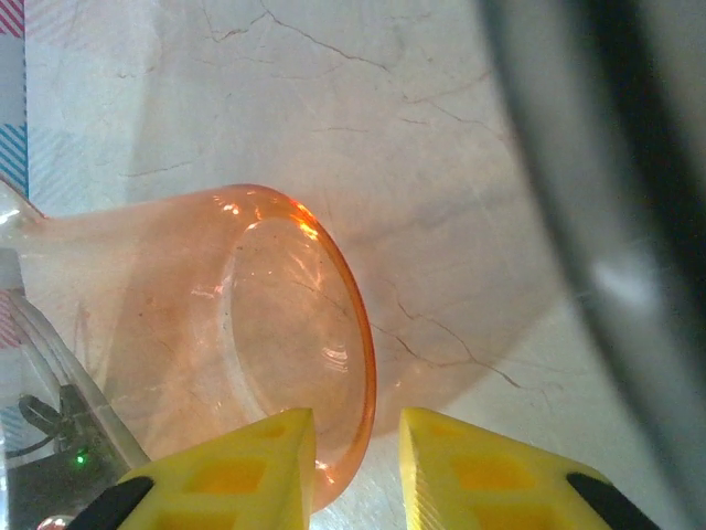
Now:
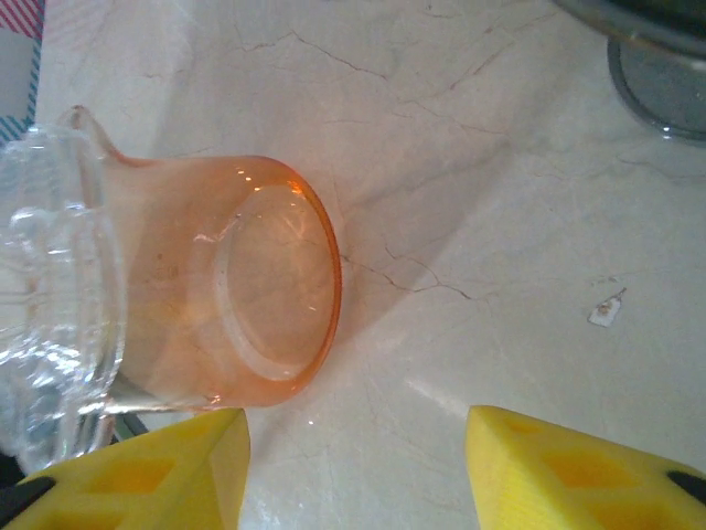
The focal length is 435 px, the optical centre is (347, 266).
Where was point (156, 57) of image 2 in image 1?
[126, 54]
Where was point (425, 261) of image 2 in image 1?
[452, 325]
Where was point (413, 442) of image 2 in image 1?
out of view
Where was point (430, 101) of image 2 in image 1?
[450, 99]
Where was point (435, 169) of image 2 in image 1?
[461, 198]
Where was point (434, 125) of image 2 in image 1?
[457, 135]
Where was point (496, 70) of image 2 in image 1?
[550, 50]
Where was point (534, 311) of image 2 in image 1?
[619, 419]
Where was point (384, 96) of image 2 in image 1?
[386, 94]
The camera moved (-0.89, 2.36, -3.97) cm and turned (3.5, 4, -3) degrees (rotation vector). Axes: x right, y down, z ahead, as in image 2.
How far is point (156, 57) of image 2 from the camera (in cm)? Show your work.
Same point in image 1: (126, 54)
Lens distortion: small
With the camera's turn undone = (126, 54) rotated by (-3.5, -4, 3) degrees = (104, 67)
Shift in x = 104 − 156 = -52 px
Pixels from centre = 104 − 347 = -243 px
Depth = (focal length × move right − pixels from centre × move ahead) ÷ shift = (435 × (-0.89) − (-243) × (-3.97)) ÷ (-52) = (-387.15 − 964.71) ÷ (-52) = -1351.86 ÷ (-52) = 26.0 cm
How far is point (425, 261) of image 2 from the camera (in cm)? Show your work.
Same point in image 1: (452, 325)
Lens distortion: small
With the camera's turn undone = (452, 325) rotated by (-3.5, -4, 3) degrees = (417, 356)
Shift in y = 356 − 261 = 95 px
Pixels from centre = 356 − 266 = 90 px
Depth = (focal length × move down − pixels from centre × move ahead) ÷ shift = (435 × 2.36 − 90 × (-3.97)) ÷ 95 = (1026.6 − (-357.3)) ÷ 95 = 1383.9 ÷ 95 = 14.6 cm
